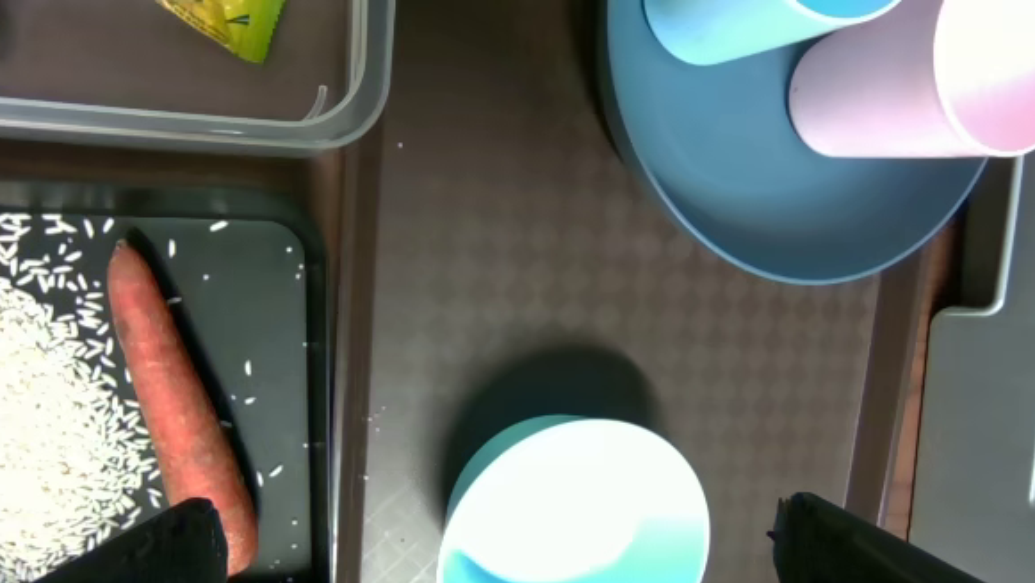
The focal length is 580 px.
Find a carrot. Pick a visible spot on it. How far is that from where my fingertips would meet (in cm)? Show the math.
Where the fingertips would meet: pixel (488, 526), depth ≈ 9.5 cm
Carrot: pixel (195, 453), depth ≈ 21.7 cm
Ahead = object depth - fingertip depth = 21.7 - 9.5 = 12.2 cm
Right of the fingertips ≈ -11.2 cm
Down from the fingertips ≈ 1.6 cm
Straight-line distance = √(ahead² + right² + down²) = √(12.2² + (-11.2)² + 1.6²) = 16.6 cm
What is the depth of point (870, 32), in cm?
22.9
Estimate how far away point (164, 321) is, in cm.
21.7
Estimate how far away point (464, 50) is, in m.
0.243
